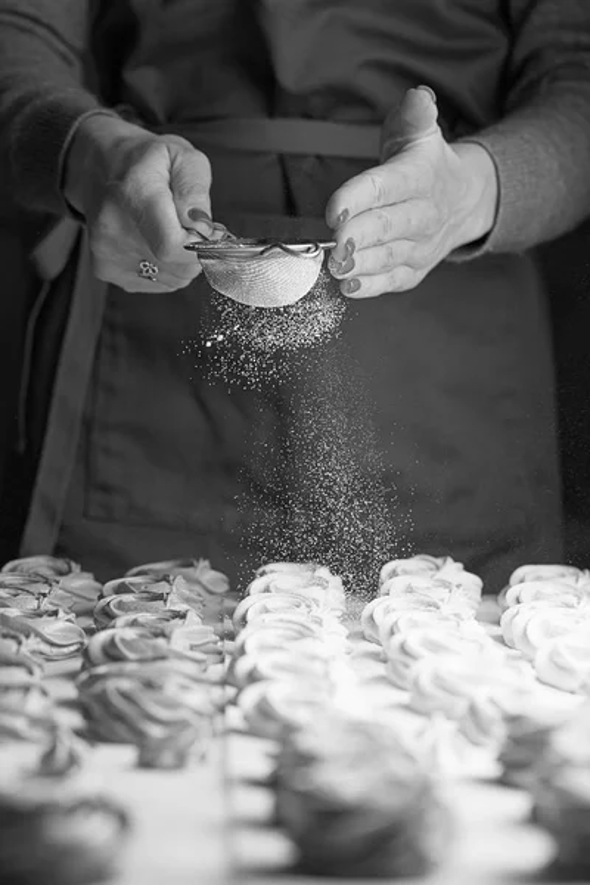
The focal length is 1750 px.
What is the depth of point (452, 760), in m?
0.99
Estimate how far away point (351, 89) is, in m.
1.35
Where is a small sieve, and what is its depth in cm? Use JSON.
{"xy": [261, 269], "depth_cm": 118.2}
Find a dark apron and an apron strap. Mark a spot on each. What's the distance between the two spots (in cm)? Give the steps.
Dark apron: pixel (266, 444), depth ≈ 137.3 cm
Apron strap: pixel (65, 409), depth ≈ 137.8 cm
Gap across the image ≈ 16.1 cm
Depth gap = 137.8 - 137.3 = 0.5 cm
Total distance = √(gap across the image² + depth gap²) = √(16.1² + 0.5²) = 16.1 cm
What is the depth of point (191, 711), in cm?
103.0
